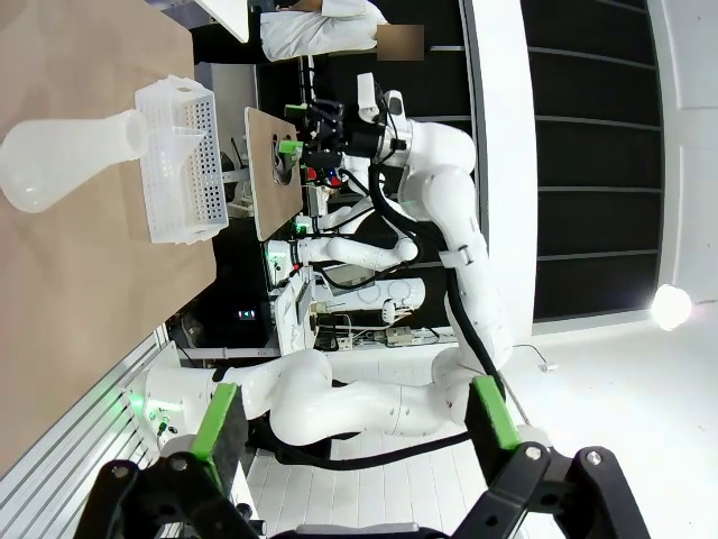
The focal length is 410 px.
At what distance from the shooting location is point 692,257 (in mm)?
3779

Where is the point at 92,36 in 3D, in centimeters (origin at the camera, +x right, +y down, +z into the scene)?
(-37.9, -34.5, 41.6)

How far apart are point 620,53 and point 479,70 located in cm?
204.7

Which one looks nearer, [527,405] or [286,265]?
[286,265]

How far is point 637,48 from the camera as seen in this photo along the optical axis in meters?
3.679

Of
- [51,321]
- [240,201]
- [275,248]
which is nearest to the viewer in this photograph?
[51,321]

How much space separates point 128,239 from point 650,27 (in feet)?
20.015

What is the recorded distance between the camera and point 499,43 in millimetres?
3737

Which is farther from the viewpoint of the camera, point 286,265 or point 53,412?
point 286,265

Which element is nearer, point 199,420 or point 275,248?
point 199,420

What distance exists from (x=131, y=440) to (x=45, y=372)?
1.374 ft

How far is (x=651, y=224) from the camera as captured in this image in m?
4.334

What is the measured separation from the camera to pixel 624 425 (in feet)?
8.970

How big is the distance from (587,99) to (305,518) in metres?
5.033

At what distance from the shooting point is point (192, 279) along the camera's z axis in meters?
0.778

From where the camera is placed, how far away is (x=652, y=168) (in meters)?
4.131

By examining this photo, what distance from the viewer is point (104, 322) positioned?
1.575 feet

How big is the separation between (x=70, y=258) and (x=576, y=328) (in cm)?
522.6

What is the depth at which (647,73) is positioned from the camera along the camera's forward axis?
376.2 cm

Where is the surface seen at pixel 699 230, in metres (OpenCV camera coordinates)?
(4.102, -0.562, 3.589)

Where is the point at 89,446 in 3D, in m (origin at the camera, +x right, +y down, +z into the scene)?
(-0.468, 0.294, 0.555)

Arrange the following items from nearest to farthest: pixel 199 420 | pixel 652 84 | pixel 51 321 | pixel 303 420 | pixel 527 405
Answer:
pixel 51 321, pixel 303 420, pixel 199 420, pixel 527 405, pixel 652 84

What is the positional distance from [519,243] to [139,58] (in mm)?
4374
